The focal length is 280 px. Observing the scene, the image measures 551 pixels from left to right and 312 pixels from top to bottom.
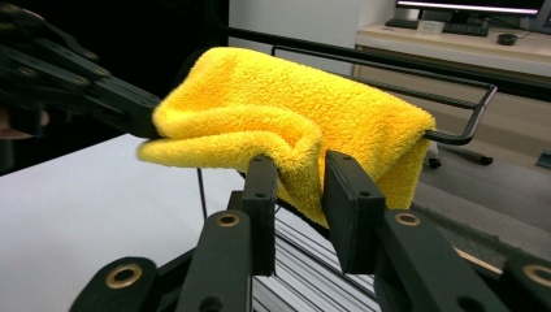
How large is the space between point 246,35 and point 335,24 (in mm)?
433

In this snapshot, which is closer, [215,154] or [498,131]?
[215,154]

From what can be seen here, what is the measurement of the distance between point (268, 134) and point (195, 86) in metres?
0.073

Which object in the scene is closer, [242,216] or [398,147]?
[242,216]

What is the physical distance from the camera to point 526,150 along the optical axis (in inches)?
42.98

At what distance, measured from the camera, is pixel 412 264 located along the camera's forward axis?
0.173ft

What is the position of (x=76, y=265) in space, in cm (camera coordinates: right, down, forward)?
(-25.6, 14.2, 36.0)

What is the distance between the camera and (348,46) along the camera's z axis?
1344 millimetres

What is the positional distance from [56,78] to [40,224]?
371 mm

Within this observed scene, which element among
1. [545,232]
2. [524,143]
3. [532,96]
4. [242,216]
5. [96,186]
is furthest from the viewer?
[545,232]

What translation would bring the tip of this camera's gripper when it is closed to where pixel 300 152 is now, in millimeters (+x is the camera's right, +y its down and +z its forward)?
(0, -8, -11)

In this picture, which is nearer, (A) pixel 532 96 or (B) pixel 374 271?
(B) pixel 374 271

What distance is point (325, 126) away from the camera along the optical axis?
0.147m

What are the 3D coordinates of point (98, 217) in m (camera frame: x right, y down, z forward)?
(-0.272, 0.096, 0.432)

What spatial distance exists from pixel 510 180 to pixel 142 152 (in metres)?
1.992

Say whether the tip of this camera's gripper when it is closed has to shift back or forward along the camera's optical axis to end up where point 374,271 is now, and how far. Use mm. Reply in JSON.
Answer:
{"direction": "back", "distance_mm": 35}

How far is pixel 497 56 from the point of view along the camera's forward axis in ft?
3.295

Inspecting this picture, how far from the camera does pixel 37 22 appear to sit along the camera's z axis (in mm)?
182

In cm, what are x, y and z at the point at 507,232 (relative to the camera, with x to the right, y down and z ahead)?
(104.2, 34.3, 125.6)

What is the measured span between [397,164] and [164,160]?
0.126 meters

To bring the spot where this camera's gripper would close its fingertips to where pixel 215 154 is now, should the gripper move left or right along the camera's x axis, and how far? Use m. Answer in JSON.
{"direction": "left", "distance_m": 0.038}

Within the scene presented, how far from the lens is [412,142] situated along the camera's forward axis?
0.452 ft

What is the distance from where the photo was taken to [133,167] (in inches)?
21.57

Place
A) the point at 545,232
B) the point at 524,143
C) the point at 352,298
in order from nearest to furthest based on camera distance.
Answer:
1. the point at 352,298
2. the point at 524,143
3. the point at 545,232

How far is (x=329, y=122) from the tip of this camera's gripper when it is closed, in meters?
0.046

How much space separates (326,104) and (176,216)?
364mm

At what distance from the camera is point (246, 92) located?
163 mm
